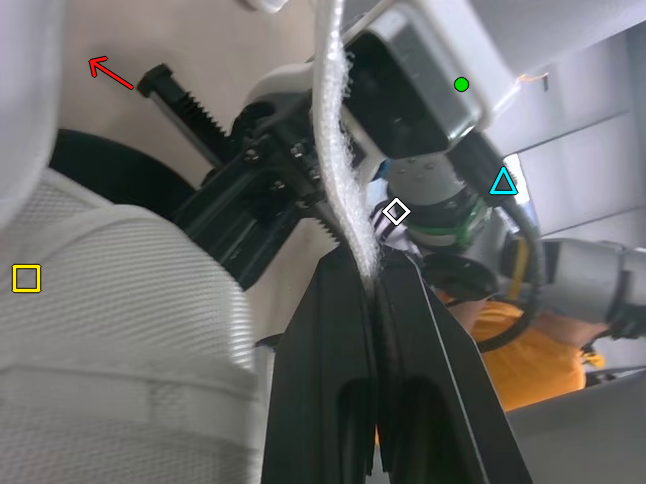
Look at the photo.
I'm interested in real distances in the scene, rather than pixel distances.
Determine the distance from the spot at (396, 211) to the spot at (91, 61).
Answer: approx. 20.6 centimetres
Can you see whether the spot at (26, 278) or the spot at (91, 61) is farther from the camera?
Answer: the spot at (91, 61)
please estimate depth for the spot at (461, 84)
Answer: approx. 11.1 centimetres
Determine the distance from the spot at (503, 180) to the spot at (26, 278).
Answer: approx. 14.6 centimetres
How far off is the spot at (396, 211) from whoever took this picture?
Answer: approx. 29.3 centimetres
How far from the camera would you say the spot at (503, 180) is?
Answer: approx. 14.4 centimetres
